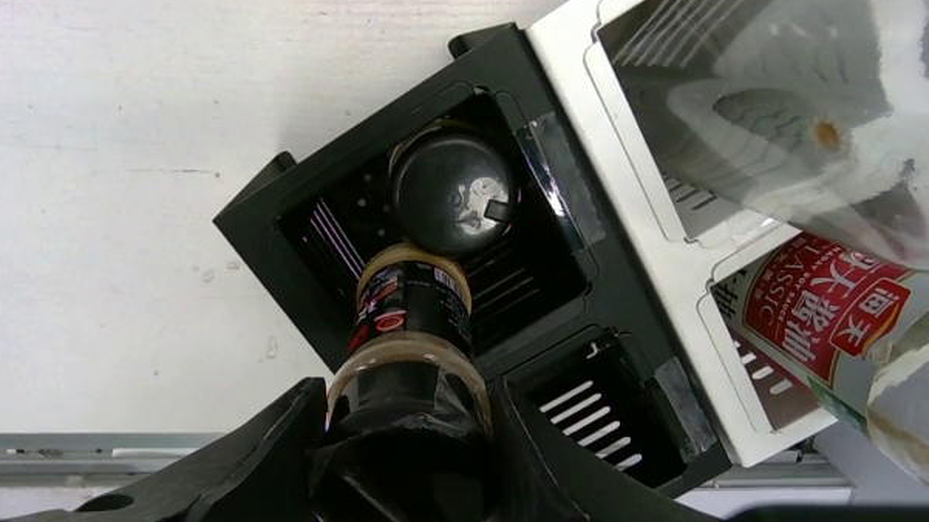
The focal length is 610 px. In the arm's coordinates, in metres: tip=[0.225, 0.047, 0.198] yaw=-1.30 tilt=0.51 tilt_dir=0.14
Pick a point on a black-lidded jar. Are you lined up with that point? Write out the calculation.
Black-lidded jar: pixel (405, 459)
Going straight down, the gripper lands at: (409, 389)
Offset right in the picture ≈ -0.001 m
Offset up in the picture ≈ 0.002 m
Picture right, in the arm's axes = (cos(yaw), sin(yaw)) = (cos(-1.30), sin(-1.30)) = (0.267, -0.964)
Picture up, in the arm's axes = (-sin(yaw), cos(yaw)) = (0.964, 0.267)
Move = offset right × picture right + offset up × picture up = -0.001 × (0.267, -0.964) + 0.002 × (0.964, 0.267) = (0.002, 0.001) m
New position = tip + move = (0.225, 0.047) + (0.002, 0.001) = (0.227, 0.048) m
Length of the move = √(0.002² + 0.001²) = 0.002 m
Lined up (within 0.02 m)? 0.002 < 0.02, so yes
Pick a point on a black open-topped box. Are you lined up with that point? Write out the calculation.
Black open-topped box: pixel (569, 328)
Going straight down, the gripper lands at: (409, 389)
Offset right in the picture ≈ 0.057 m
Offset up in the picture ≈ -0.008 m (as if seen from straight overhead; perspective puts the point's pixel above the landing spot)
Picture right, in the arm's axes = (cos(yaw), sin(yaw)) = (cos(-1.30), sin(-1.30)) = (0.267, -0.964)
Picture up, in the arm's axes = (-sin(yaw), cos(yaw)) = (0.964, 0.267)
Move = offset right × picture right + offset up × picture up = 0.057 × (0.267, -0.964) + (-0.008) × (0.964, 0.267) = (0.008, -0.057) m
New position = tip + move = (0.225, 0.047) + (0.008, -0.057) = (0.233, -0.010) m
Length of the move = √(0.008² + (-0.057)²) = 0.058 m
Lined up (within 0.02 m)? 0.058 ≥ 0.02, so no
